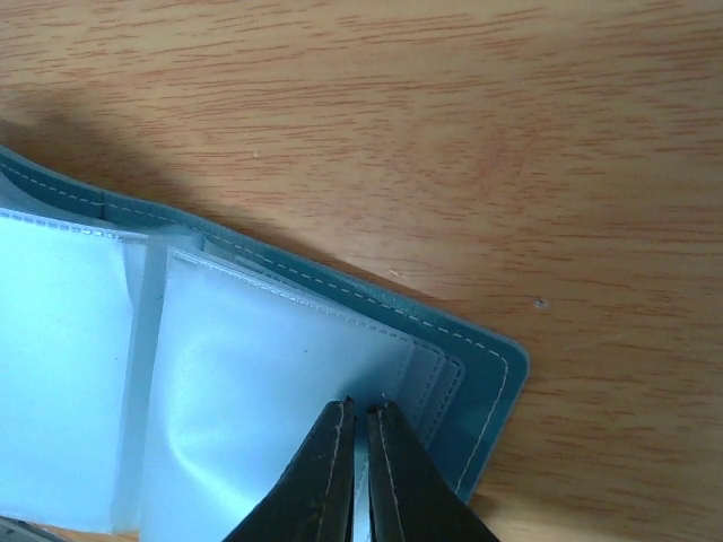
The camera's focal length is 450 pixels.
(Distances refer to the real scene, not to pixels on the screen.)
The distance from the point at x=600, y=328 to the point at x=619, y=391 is 0.5in.
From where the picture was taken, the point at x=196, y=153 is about 3.9in away.
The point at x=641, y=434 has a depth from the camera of 3.1in.
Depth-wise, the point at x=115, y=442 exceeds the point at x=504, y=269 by 1.5in.
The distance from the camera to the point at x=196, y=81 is 3.7in.
